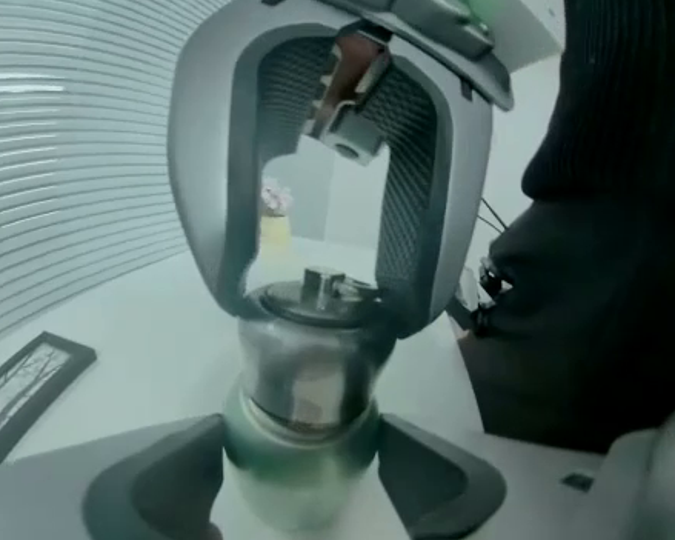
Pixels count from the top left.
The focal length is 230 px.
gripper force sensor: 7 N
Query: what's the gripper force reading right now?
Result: The gripper force sensor reads 7 N.
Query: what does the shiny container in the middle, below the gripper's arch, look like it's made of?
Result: It looks like it's made of shiny metal.
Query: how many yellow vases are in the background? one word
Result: One
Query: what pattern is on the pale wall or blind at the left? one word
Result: Stripes
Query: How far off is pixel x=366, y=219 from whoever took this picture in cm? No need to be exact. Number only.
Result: 143
